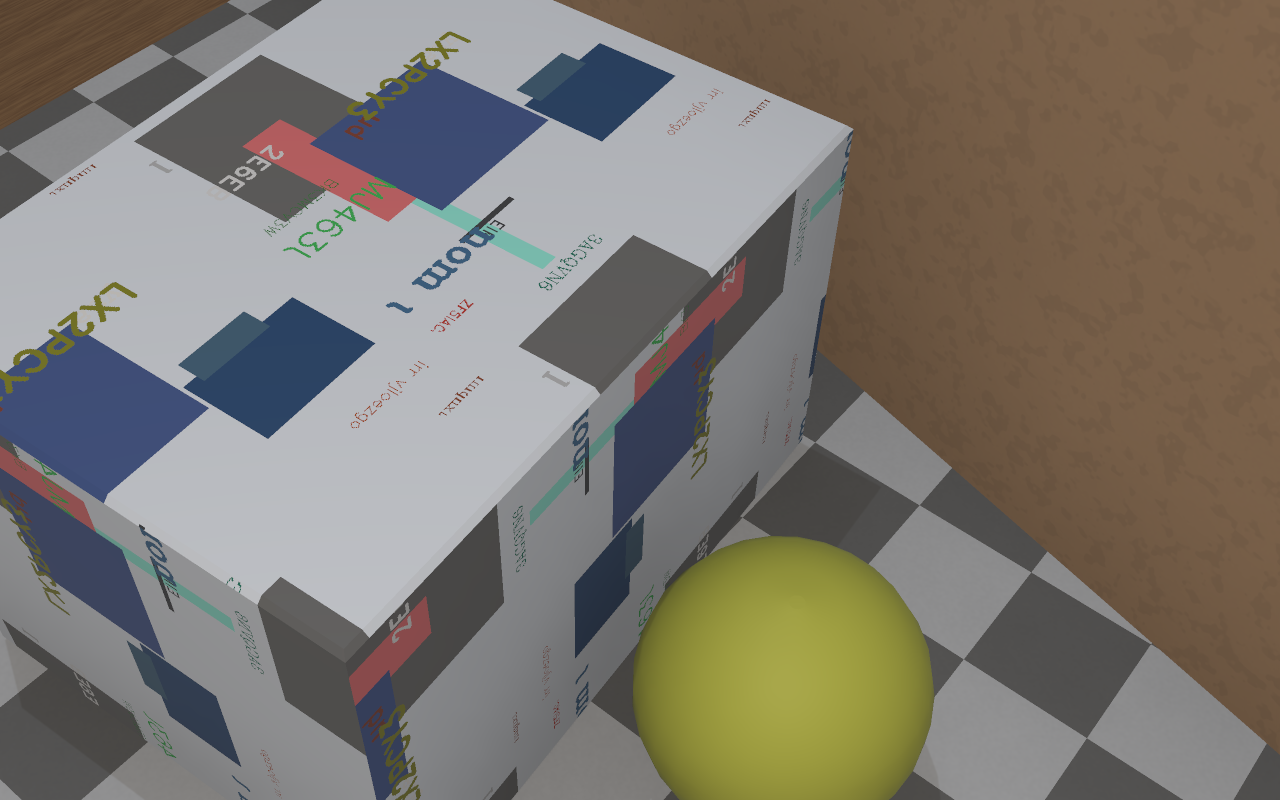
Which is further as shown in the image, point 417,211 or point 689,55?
point 689,55

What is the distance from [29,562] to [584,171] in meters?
0.086

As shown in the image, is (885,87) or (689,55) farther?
(689,55)

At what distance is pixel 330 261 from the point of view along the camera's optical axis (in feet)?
0.605

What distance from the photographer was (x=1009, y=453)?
23.8 centimetres

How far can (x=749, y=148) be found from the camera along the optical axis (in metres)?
0.201

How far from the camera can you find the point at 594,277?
18.4 cm

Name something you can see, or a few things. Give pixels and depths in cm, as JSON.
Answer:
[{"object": "ball", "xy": [782, 677], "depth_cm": 18.2}]

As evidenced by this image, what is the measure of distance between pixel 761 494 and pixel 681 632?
2.42 inches

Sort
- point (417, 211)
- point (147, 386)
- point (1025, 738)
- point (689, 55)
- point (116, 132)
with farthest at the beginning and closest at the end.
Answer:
point (116, 132) → point (689, 55) → point (1025, 738) → point (417, 211) → point (147, 386)

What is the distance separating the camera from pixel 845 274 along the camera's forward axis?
0.827 feet

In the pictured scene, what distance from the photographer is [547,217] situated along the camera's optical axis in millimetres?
191

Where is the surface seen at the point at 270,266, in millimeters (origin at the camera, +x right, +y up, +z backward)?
(-45, 16, -184)

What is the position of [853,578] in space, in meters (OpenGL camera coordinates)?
(0.027, -0.023, -0.192)

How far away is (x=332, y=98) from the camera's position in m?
0.205

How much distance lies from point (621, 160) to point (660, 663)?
0.214 ft

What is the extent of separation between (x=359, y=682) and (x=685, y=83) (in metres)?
0.098

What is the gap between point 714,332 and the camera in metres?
0.195
